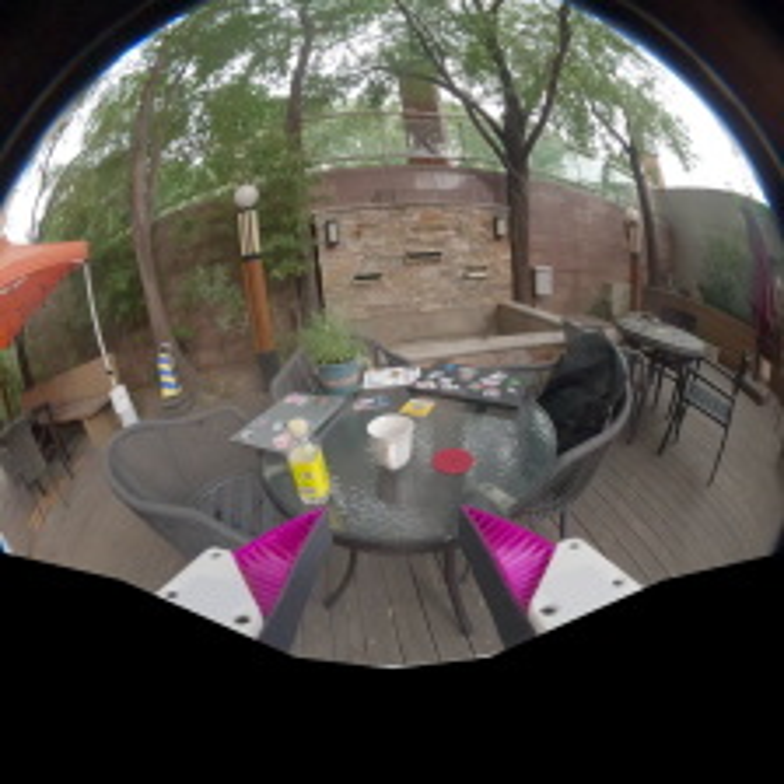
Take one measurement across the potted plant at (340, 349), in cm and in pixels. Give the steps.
Actual span ~ 15.9 cm
Opposite edges: (315, 363), (358, 340)
Apparent span = sqrt((358 - 315)**2 + (363 - 340)**2) = 49 px
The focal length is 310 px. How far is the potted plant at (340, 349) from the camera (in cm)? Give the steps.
Depth = focal length * actual span / apparent span = 310 * 15.9 / 49 = 100.6 cm
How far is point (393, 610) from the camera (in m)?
0.916
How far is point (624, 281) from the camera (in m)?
4.079
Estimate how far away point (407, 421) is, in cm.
63.0
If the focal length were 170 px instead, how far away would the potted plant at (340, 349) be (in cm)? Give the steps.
Depth = focal length * actual span / apparent span = 170 * 15.9 / 49 = 55.2 cm
